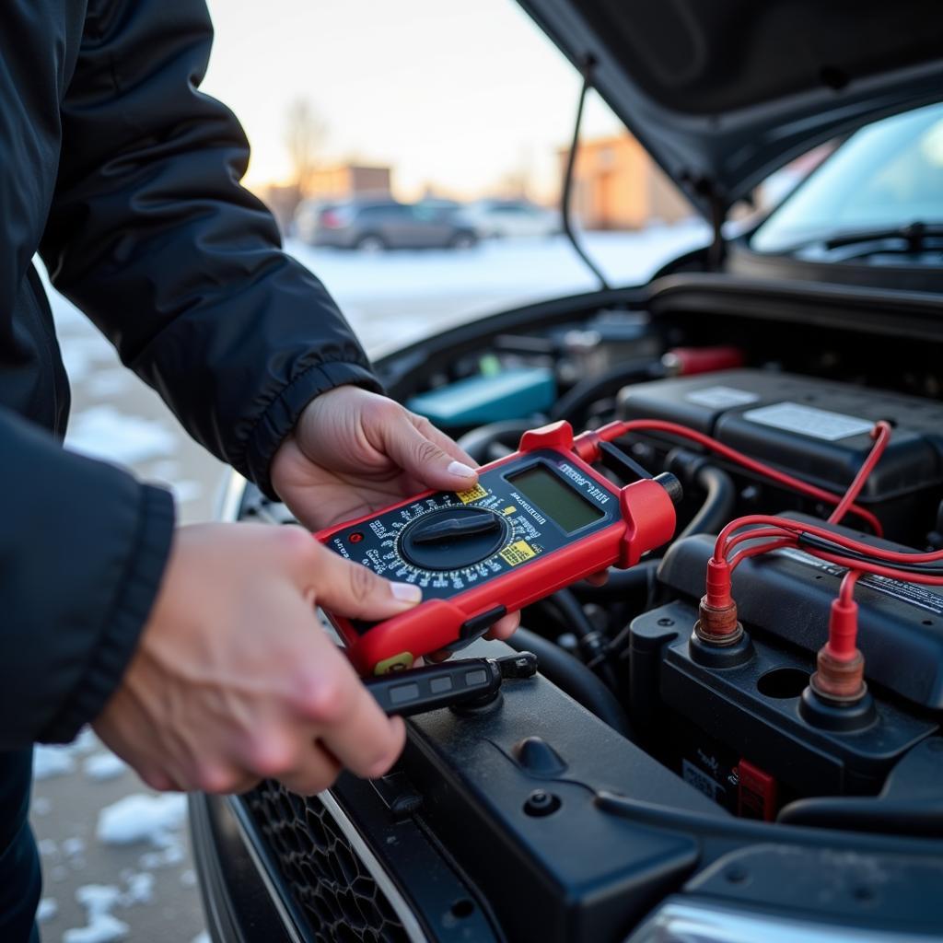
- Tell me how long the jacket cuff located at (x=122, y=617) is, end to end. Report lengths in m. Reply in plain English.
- The maximum extent of the jacket cuff located at (x=122, y=617) is roughly 0.114 m.
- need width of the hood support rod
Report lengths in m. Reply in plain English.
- The hood support rod measures 0.008 m across.
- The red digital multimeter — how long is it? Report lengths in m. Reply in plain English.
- The true length of the red digital multimeter, not its pixel size, is 0.206 m.
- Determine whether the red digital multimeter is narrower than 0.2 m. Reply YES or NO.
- YES.
